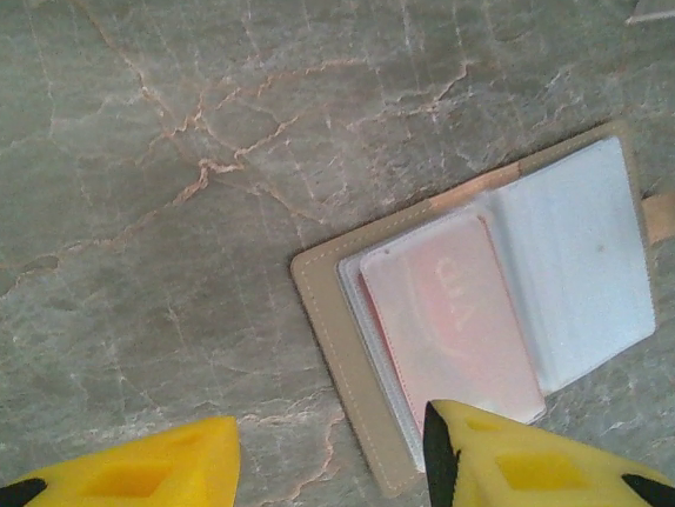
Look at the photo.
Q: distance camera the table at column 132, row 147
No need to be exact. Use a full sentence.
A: The table at column 132, row 147 appears at a camera distance of 14 centimeters.
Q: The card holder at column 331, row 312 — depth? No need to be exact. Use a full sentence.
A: The estimated depth of the card holder at column 331, row 312 from the camera is 17 centimeters.
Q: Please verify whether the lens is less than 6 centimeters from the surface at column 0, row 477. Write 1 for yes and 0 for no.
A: 0
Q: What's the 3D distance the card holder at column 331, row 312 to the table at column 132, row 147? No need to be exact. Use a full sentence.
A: Measured point to point, the card holder at column 331, row 312 and the table at column 132, row 147 are 9 centimeters apart.
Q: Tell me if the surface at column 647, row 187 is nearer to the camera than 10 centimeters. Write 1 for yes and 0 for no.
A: 0
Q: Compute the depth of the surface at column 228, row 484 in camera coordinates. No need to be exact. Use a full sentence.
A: The camera is separated from the surface at column 228, row 484 by 8 centimeters.
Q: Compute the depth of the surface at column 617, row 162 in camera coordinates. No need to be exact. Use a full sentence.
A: The camera's distance to the surface at column 617, row 162 comes out to 20 centimeters.
